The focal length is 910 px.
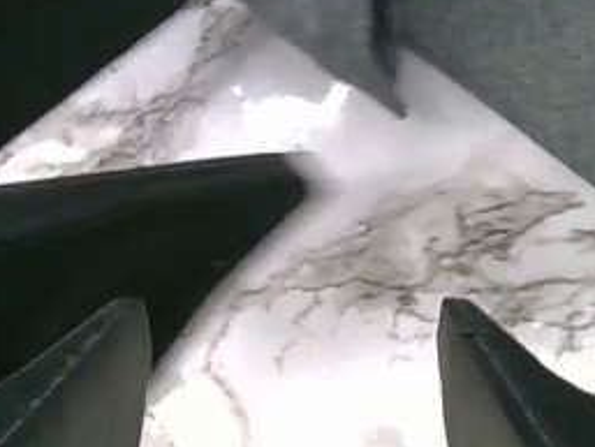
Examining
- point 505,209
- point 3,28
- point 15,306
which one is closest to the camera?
point 15,306

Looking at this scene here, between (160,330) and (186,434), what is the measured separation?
18.8 centimetres

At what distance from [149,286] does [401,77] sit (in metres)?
0.132

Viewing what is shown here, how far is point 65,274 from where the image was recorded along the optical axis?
0.547 ft

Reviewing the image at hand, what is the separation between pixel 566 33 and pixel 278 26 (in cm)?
8.3

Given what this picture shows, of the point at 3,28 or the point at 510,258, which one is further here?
the point at 510,258

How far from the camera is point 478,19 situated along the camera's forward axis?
0.259 meters

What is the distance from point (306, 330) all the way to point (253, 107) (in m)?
0.080

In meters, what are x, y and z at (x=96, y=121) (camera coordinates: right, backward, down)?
(-0.079, -0.358, -0.040)

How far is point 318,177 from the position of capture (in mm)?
305

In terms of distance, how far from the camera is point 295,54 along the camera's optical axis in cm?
30.1

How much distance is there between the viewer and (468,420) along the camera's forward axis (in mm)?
121

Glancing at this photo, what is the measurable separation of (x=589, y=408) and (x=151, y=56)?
0.877ft

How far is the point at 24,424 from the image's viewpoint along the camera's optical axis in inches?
3.72

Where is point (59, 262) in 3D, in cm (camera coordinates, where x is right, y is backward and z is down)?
(-4.3, -16.4, 0.7)

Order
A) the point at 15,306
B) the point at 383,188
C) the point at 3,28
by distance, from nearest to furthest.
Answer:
the point at 15,306 → the point at 3,28 → the point at 383,188

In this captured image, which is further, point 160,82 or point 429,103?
point 160,82

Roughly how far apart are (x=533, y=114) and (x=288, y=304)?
116 millimetres

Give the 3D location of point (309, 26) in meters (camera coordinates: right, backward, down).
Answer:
(0.003, -0.258, -0.056)

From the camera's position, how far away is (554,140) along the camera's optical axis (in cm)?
24.9

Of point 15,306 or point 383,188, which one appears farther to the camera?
point 383,188

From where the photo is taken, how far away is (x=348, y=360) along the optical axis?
1.026 feet

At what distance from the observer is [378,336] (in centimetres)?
30.4
